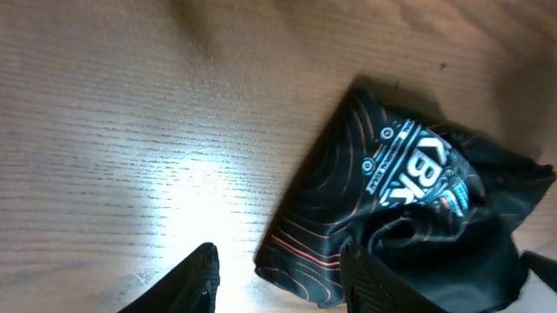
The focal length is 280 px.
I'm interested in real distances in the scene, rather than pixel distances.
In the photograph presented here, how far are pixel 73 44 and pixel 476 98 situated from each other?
272mm

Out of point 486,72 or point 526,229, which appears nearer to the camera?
point 486,72

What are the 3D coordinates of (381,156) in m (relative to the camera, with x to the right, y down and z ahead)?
(0.066, -0.001, 0.184)

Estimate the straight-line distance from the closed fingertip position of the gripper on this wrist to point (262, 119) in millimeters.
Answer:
103

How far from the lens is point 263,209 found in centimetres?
20.8

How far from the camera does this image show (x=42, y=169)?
0.515ft

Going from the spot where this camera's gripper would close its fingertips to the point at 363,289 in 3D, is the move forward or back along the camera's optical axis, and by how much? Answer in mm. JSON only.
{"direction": "back", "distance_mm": 24}

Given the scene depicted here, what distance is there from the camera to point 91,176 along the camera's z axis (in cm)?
16.6

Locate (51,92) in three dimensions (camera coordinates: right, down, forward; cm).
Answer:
(-11.8, -3.3, 14.4)

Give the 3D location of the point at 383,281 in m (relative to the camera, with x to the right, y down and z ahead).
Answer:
(0.024, 0.028, 0.064)

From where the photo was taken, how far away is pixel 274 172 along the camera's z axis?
0.198 m

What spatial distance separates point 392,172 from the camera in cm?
18.6

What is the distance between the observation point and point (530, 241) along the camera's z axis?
335 mm

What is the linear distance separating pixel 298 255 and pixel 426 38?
0.173 meters

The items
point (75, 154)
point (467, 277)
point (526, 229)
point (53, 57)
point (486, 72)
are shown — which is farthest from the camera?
point (526, 229)

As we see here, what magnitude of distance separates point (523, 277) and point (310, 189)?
0.538ft

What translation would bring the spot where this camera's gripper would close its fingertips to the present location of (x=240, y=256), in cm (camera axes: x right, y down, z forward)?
(-3.0, 4.4, 12.4)

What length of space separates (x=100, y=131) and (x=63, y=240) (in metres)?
0.078

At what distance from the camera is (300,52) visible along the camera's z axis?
0.170 m

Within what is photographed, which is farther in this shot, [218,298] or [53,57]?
[218,298]

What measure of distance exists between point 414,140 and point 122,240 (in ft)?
0.671

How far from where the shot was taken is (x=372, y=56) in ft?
0.602

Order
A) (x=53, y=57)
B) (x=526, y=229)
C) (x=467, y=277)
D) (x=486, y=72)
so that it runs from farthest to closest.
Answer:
(x=526, y=229) > (x=486, y=72) > (x=467, y=277) > (x=53, y=57)

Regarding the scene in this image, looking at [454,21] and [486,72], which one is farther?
[486,72]

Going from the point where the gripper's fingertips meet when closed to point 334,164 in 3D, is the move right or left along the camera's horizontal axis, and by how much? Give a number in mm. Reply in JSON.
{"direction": "right", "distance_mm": 37}

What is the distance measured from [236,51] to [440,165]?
0.502ft

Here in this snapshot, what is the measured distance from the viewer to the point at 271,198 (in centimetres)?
20.6
